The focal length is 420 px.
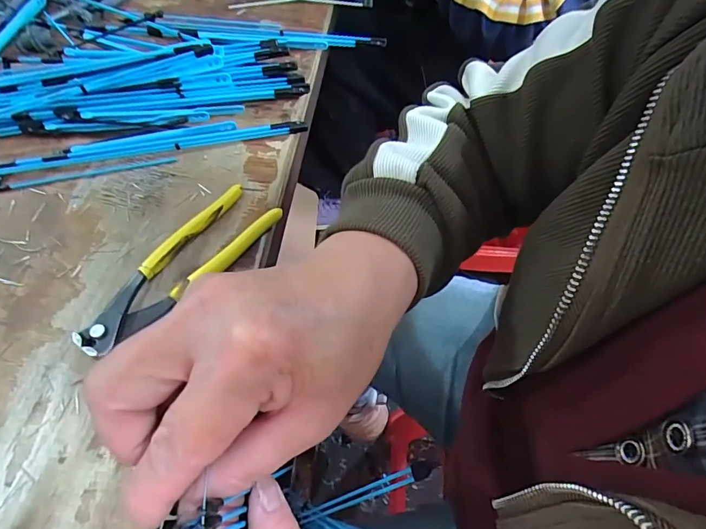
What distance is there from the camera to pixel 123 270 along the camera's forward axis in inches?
12.62

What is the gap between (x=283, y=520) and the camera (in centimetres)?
18.4

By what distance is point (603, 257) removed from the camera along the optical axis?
0.150m

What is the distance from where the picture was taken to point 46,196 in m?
0.357

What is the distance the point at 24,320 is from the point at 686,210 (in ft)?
1.240

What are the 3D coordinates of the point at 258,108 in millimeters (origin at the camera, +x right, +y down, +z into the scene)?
(-95, -156, 421)

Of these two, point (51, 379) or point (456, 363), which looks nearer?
point (51, 379)

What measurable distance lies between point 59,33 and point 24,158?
19.3 cm

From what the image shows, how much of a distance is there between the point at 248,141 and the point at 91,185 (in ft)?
0.461

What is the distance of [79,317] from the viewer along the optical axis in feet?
0.982

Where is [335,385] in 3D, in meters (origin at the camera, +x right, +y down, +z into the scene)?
(-0.006, 0.041, 0.143)

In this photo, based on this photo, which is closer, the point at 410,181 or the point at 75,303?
the point at 410,181

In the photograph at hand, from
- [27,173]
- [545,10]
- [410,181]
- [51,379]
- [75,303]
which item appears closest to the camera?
[410,181]

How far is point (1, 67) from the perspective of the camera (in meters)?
0.432

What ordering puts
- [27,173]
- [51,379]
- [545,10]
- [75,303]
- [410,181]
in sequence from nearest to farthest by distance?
[410,181], [51,379], [75,303], [27,173], [545,10]

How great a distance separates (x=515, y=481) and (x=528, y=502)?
6.2 cm

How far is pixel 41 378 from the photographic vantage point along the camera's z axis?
0.275 metres

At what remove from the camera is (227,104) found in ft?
1.346

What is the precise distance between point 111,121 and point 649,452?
18.09 inches

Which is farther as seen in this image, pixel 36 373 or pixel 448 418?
pixel 448 418

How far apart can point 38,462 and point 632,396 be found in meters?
0.312

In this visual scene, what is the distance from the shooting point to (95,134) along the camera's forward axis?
1.313 ft

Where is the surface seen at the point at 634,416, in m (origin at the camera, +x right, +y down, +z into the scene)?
(0.104, 0.057, 0.155)
